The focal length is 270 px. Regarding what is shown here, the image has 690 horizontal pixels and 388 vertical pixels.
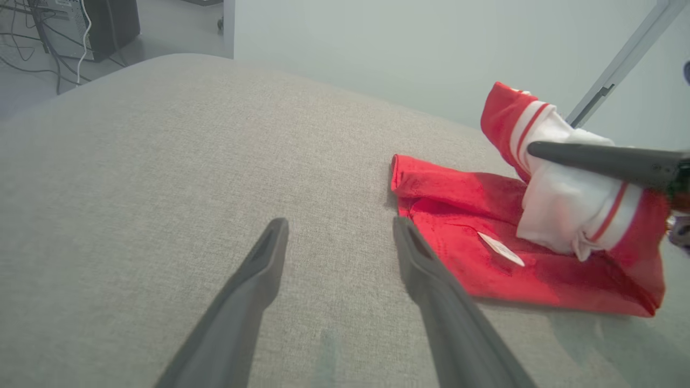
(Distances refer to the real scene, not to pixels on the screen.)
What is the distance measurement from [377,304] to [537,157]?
0.501 ft

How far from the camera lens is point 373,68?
2.207 ft

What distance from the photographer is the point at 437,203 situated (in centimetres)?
22.6

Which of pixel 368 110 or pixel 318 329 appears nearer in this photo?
pixel 318 329

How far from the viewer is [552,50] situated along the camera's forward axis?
62.2 cm

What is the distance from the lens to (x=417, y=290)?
0.256 ft

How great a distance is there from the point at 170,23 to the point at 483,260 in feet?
7.975

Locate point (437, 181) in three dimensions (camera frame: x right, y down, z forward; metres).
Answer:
(0.082, -0.005, 0.229)

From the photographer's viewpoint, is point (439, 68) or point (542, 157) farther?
point (439, 68)

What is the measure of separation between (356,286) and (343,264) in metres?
0.017

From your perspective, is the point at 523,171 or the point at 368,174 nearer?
the point at 523,171

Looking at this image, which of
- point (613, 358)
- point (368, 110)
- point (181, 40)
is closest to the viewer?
point (613, 358)

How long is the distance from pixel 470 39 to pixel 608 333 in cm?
63.3

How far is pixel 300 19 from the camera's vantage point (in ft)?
1.999

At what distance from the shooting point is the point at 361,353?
0.155 meters

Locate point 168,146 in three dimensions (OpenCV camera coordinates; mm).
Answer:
(-149, -36, 227)

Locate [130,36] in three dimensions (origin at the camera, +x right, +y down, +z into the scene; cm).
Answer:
(-119.0, -85.4, 144.3)

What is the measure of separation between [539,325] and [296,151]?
0.806 feet

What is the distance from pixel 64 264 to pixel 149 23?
229.8 centimetres

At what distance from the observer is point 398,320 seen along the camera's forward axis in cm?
17.1

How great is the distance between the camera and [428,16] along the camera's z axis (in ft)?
1.935

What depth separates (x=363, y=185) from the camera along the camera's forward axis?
24.8 centimetres

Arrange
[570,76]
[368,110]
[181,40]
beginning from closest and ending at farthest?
[368,110], [570,76], [181,40]
